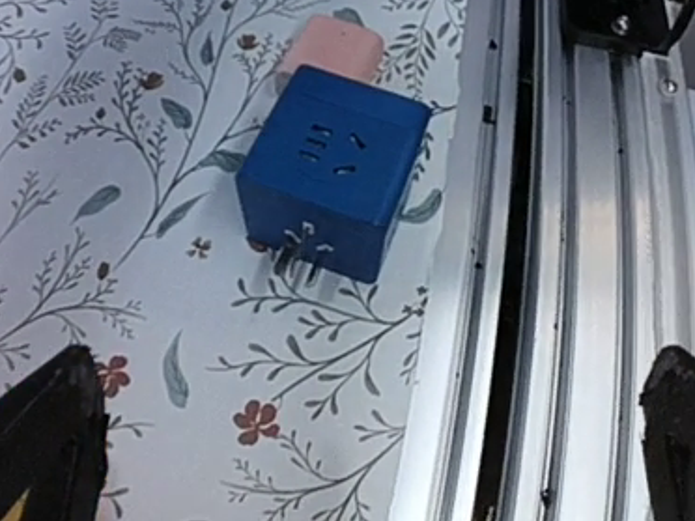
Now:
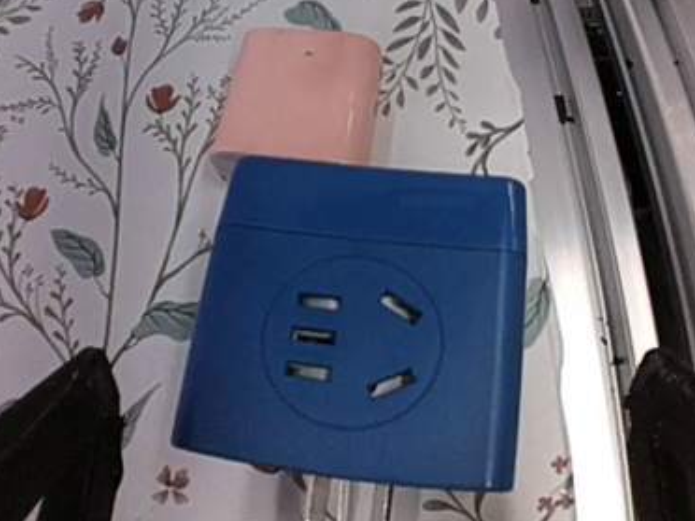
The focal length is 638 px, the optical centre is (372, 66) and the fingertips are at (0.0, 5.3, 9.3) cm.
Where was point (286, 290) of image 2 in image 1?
[308, 121]
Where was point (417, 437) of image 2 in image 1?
[349, 193]
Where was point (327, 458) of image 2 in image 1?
[308, 191]
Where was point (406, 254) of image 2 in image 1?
[366, 120]
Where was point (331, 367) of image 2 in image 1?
[319, 157]
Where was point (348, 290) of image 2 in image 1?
[335, 128]
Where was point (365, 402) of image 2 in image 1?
[331, 174]
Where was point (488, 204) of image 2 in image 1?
[410, 111]
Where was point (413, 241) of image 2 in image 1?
[371, 116]
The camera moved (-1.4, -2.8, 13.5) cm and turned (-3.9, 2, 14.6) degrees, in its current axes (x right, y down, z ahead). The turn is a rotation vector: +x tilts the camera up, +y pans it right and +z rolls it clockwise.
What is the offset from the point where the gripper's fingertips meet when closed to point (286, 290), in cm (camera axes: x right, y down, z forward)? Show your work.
In image 1: (308, 121)
Lens distortion: small
Corrected for the turn = (308, 121) rotated by (3.9, -2, -14.6) degrees = (296, 95)
Shift in y = 95 − 290 = -195 px
Pixels from centre = 95 − 66 = 29 px
Depth = (focal length × move down − pixels from centre × move ahead) ÷ shift = (638 × (-2.8) − 29 × 13.5) ÷ (-195) = (-1786.4 − 391.5) ÷ (-195) = -2177.9 ÷ (-195) = 11.2 cm
Right of the camera ≈ -1.6 cm
Down from the camera ≈ 4.1 cm
From the fingertips = (right, down, depth) − fingertips = (-1.6, 4.1, 11.2) − (0.0, 5.3, 9.3) = (-1.6, -1.2, 1.9) cm
Would closing now pinch that exact spot? no
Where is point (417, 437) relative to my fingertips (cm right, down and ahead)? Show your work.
In image 1: (349, 193)
Lens distortion: too large to triangulate
Depth ≈ 9.1 cm
Right of the camera ≈ 0.7 cm
Down from the camera ≈ 6.0 cm
From the fingertips = (right, down, depth) − fingertips = (0.7, 6.0, 9.1) − (0.0, 5.3, 9.3) = (0.7, 0.7, -0.2) cm
Would closing now pinch that exact spot? yes
